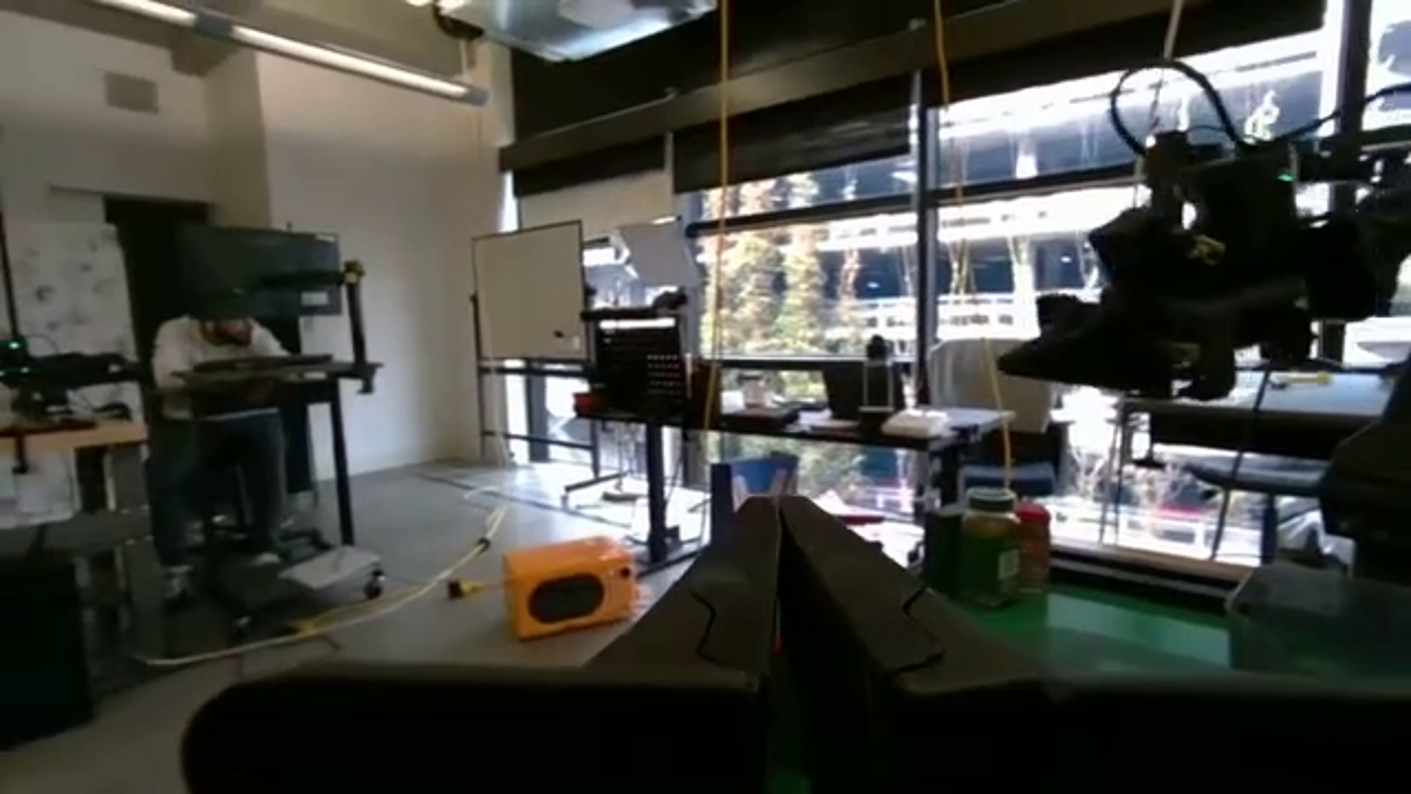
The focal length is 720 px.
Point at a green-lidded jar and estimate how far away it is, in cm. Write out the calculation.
Location: (986, 576)
Endpoints: (986, 605), (992, 488)
Span in the image = √((992 − 986)² + (605 − 488)²) = 117 px
Physical span ≈ 11.3 cm
Distance = focal length × physical span ÷ span in the image = 720 × 11.3 ÷ 117 = 69.5 cm
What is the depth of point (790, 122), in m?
3.509
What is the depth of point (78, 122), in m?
3.619
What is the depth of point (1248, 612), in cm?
52.8
